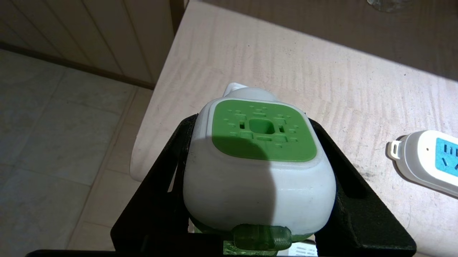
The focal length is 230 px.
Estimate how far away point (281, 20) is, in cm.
28.5
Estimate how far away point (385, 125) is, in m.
0.262
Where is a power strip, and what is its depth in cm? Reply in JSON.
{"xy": [425, 160], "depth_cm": 22.3}
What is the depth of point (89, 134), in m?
0.982
